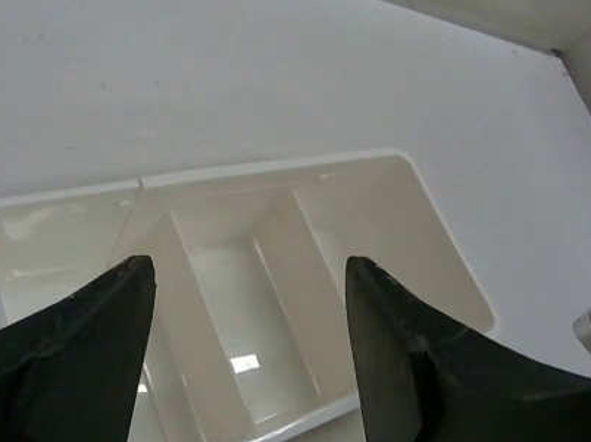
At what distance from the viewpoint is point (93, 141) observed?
0.393 m

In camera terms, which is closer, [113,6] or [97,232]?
[97,232]

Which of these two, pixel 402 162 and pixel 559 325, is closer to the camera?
pixel 402 162

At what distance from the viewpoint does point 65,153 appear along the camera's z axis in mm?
379

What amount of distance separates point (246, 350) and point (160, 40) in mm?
267

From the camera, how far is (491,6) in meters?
0.767

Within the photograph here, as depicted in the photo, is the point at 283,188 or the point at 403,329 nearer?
the point at 403,329

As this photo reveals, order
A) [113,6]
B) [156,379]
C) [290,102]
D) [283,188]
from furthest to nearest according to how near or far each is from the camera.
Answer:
[290,102]
[113,6]
[283,188]
[156,379]

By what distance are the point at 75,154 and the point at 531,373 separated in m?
0.362

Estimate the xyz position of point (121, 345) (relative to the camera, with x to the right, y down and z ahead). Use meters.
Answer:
(-0.036, 0.025, 0.117)

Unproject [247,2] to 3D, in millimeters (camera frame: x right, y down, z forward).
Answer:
(-47, -213, 552)

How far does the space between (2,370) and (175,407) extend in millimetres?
275

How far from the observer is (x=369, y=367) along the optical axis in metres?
0.119

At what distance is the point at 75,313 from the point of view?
3.98 inches

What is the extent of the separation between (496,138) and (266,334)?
0.398m

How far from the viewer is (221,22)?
51.8 cm

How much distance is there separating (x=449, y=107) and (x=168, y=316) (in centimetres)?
42.3

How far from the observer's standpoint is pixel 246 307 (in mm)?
386

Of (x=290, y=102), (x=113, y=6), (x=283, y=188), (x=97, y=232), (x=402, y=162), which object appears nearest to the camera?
(x=97, y=232)

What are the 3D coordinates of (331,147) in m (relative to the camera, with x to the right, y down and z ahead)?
(0.032, -0.065, 0.510)

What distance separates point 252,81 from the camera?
1.643 feet

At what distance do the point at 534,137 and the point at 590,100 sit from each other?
0.687ft

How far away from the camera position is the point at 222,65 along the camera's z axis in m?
0.492
